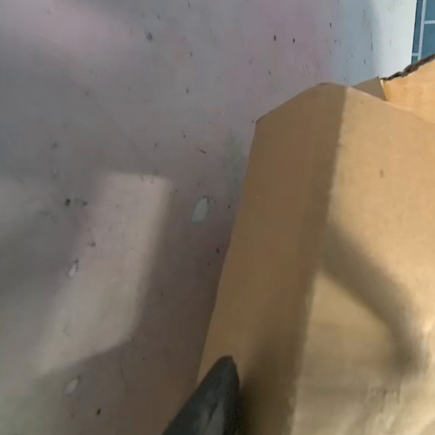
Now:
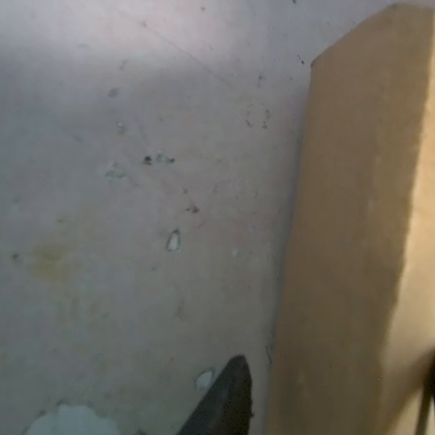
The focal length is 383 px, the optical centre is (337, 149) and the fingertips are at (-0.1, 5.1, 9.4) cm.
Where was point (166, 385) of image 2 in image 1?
[42, 392]
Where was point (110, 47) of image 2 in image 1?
[58, 109]
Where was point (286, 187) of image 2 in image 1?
[158, 229]
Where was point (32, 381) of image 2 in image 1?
out of view
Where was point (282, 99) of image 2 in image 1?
[167, 161]
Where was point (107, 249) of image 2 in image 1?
[22, 276]
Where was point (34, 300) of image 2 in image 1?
out of view
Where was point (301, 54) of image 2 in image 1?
[184, 130]
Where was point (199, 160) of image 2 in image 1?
[104, 204]
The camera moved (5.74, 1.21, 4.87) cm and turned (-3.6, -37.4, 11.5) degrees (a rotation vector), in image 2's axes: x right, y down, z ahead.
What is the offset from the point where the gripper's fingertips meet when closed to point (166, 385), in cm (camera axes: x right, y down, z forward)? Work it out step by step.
Same point in image 1: (42, 392)
Lens distortion: small
With the camera's turn undone = (42, 392) rotated by (3.6, 37.4, -11.5) degrees = (376, 340)
Disparity in x = 376 - 166 = 210 px
Pixels from centre = 376 - 337 = 39 px
Depth = (focal length × move right - pixels from centre × move ahead) / disparity = (383 × 5.74 - 39 × 4.87) / 210 = (2198.42 - 189.93) / 210 = 2008.49 / 210 = 9.6 cm
Right of the camera ≈ -4.3 cm
Down from the camera ≈ 5.5 cm
From the fingertips = (right, down, depth) - fingertips = (-4.3, 5.5, 9.6) - (-0.1, 5.1, 9.4) = (-4.2, 0.4, 0.2) cm
Is that point where the fingertips would close? maybe
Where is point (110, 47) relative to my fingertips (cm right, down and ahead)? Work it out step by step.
Same point in image 1: (58, 109)
Lens distortion: small
With the camera's turn undone = (58, 109) rotated by (3.6, 37.4, -11.5) degrees = (340, 117)
Disparity in x = 340 - 110 = 230 px
Pixels from centre = 340 - 337 = 3 px
Depth = (focal length × move right - pixels from centre × move ahead) / disparity = (383 × 5.74 - 3 × 4.87) / 230 = (2198.42 - 14.61) / 230 = 2183.81 / 230 = 9.5 cm
Right of the camera = (x - centre x) × depth / focal length = (110 - 337) × 9.5 / 383 = -5.6 cm
Down from the camera = (y - centre y) × depth / focal length = (47 - 149) × 9.5 / 383 = -2.5 cm
From the fingertips = (right, down, depth) - fingertips = (-5.6, -2.5, 9.5) - (-0.1, 5.1, 9.4) = (-5.5, -7.6, 0.1) cm
Is that point where the fingertips would close? no
